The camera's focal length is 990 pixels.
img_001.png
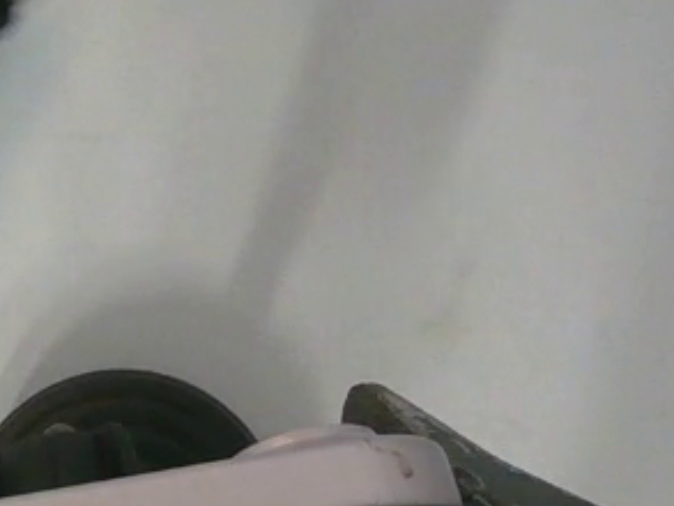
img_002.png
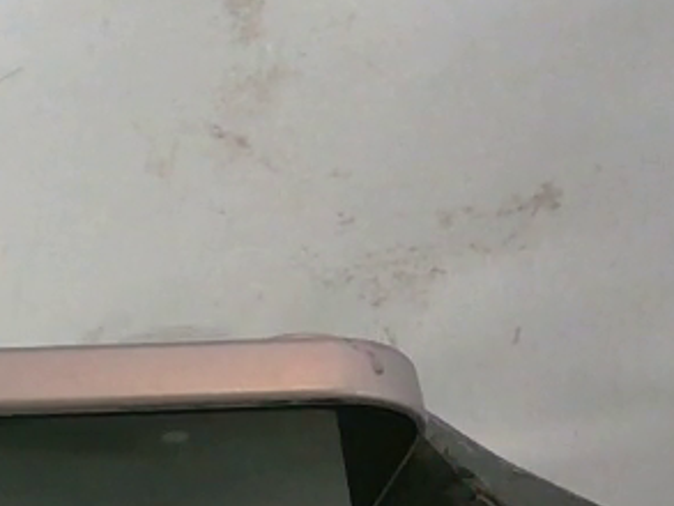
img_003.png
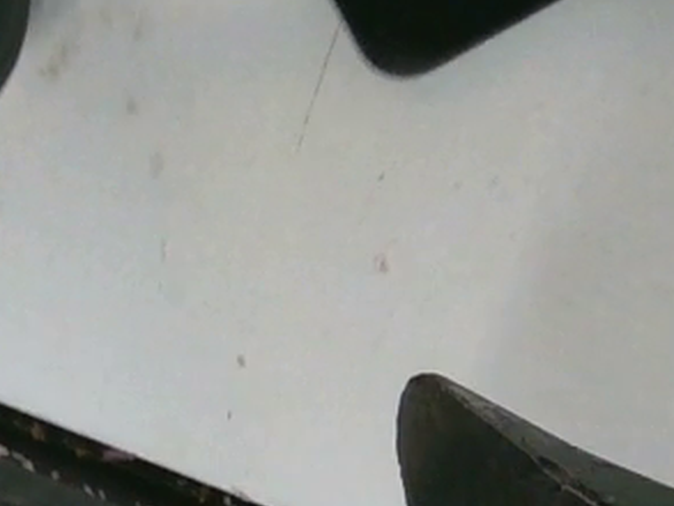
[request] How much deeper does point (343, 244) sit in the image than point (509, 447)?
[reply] 14.3 centimetres
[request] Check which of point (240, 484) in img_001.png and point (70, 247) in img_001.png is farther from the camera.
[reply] point (70, 247) in img_001.png
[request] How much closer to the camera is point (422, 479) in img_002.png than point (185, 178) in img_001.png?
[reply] 27.3 centimetres
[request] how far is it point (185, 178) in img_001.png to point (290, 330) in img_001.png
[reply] 7.2 centimetres
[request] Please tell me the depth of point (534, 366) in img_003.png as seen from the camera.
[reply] 25.5 centimetres
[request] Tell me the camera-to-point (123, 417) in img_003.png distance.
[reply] 27.5 centimetres
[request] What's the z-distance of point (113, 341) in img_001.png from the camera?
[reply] 36.9 centimetres
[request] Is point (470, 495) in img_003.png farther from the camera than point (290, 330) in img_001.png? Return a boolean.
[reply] false
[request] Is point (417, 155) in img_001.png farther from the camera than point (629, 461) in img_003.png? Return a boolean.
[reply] true
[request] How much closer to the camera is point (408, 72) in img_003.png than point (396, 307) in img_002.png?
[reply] 14.0 centimetres
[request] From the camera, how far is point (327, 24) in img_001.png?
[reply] 41.5 centimetres
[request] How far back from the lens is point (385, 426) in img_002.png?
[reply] 11.0 centimetres
